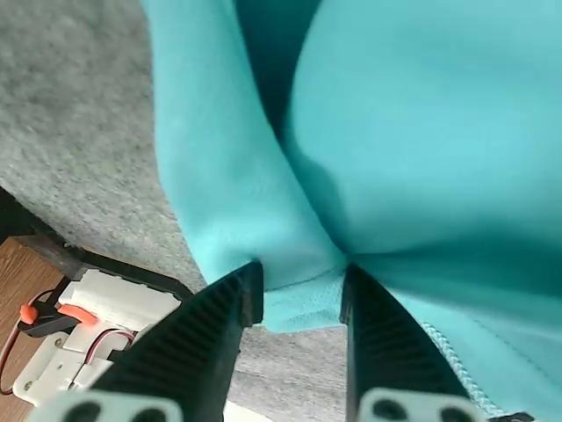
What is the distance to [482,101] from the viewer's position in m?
0.083

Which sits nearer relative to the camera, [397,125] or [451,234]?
[397,125]

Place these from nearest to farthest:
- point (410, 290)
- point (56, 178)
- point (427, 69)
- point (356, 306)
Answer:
point (427, 69)
point (356, 306)
point (410, 290)
point (56, 178)

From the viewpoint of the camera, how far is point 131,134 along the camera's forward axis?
0.125m

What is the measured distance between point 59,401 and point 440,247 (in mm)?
101

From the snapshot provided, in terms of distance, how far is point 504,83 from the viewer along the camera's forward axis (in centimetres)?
7.9

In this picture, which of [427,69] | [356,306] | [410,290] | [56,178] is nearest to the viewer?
[427,69]

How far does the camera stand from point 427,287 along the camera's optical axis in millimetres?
123

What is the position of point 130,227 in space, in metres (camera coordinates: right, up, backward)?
(-0.071, -0.007, -0.176)

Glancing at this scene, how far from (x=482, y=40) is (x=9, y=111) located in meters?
0.146

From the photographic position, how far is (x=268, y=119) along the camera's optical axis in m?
0.105

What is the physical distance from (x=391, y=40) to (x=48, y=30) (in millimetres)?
87

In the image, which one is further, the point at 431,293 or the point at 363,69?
the point at 431,293

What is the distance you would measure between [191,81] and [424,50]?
0.053m

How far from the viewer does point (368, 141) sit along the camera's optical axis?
3.96 inches

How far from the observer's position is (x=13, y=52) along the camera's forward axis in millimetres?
113

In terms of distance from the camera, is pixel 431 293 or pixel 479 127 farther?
pixel 431 293

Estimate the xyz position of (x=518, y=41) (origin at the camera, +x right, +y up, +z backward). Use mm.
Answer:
(42, 31, -72)

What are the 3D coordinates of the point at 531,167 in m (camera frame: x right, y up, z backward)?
(0.055, 0.010, -0.091)

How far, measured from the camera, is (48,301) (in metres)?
0.252

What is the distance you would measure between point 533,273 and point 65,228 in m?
0.201

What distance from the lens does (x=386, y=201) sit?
114 millimetres

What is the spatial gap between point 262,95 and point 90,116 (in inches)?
2.38
